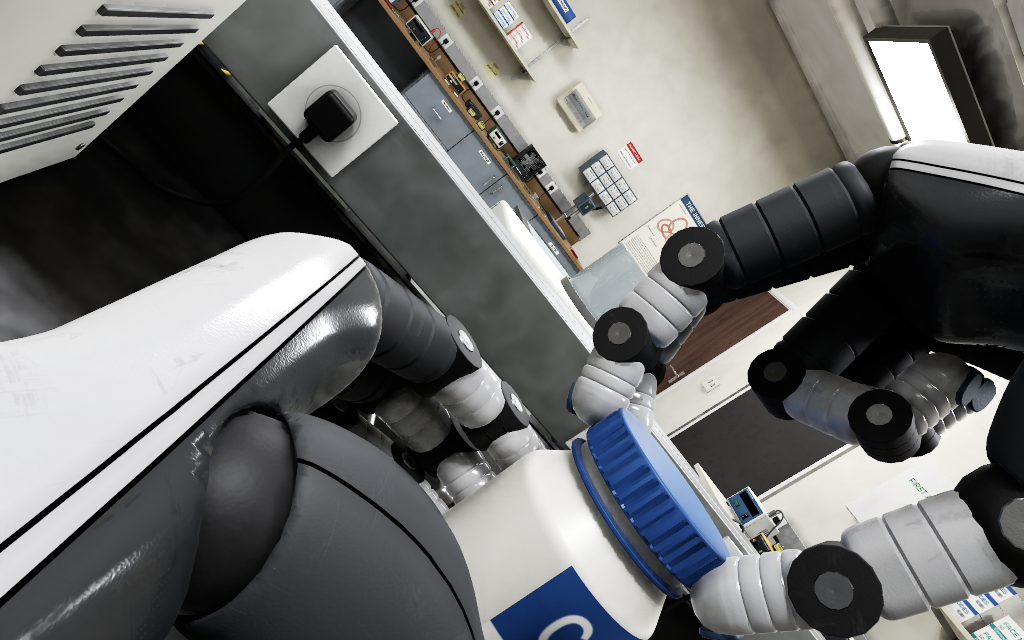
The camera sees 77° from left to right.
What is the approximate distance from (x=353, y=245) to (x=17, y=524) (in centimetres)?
61.5

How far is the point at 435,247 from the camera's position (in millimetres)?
652

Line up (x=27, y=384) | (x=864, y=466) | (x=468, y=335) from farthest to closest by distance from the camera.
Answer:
(x=864, y=466) > (x=468, y=335) > (x=27, y=384)

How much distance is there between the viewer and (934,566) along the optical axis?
16.5 cm

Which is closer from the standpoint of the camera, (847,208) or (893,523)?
(893,523)

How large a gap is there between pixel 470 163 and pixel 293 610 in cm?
484.9

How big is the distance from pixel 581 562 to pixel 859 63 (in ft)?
14.303

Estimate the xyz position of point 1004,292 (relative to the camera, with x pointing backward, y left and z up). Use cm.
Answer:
(-19.3, -14.8, 0.8)

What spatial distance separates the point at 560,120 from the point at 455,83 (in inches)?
39.31

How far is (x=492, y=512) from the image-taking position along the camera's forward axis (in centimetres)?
20.8

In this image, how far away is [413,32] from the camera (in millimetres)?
4581

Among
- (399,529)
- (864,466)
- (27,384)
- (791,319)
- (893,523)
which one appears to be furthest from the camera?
(791,319)

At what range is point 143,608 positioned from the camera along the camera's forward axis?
0.257ft

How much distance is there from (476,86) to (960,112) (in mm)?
3255

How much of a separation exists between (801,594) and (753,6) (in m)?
5.803

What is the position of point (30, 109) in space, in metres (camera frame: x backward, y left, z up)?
(-0.330, 0.247, 0.108)

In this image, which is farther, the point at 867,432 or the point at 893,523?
the point at 867,432

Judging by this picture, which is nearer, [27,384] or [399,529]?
[27,384]

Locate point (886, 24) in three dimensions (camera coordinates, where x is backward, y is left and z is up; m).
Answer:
(-3.556, -2.072, 1.635)

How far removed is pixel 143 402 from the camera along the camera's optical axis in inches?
3.42

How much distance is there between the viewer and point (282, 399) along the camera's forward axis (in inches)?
4.50

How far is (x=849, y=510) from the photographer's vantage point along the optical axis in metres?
3.304

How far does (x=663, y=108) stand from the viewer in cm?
533.7
